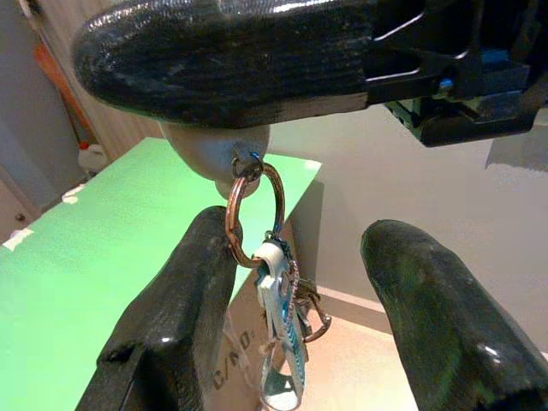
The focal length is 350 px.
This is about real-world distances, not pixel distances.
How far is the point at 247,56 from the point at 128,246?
551mm

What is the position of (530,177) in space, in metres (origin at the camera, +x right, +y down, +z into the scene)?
(0.407, -0.049, 0.547)

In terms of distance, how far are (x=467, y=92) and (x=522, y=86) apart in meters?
0.013

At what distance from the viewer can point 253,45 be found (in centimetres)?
6.9

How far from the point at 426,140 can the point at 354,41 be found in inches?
1.50

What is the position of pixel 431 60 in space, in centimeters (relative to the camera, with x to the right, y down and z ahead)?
(3.2, -3.1, 7.1)

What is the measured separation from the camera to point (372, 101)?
77mm

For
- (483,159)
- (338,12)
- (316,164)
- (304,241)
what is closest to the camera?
(338,12)

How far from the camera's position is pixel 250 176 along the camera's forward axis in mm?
91

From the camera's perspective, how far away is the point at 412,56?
71mm

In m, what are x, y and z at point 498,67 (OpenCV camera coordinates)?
(0.049, -0.031, 0.075)

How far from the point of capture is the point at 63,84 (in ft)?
3.619

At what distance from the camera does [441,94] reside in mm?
78

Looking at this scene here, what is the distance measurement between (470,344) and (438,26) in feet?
0.200

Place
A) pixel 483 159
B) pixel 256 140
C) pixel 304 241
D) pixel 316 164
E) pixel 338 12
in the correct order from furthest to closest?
pixel 304 241, pixel 316 164, pixel 483 159, pixel 256 140, pixel 338 12

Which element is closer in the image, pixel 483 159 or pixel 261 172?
pixel 261 172

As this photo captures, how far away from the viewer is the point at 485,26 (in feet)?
0.237

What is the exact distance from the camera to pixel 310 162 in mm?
676

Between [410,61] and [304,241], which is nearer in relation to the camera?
[410,61]

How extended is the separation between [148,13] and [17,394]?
496mm

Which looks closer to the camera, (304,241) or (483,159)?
(483,159)

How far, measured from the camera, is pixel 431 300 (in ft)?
0.219

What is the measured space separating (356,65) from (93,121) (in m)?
1.205
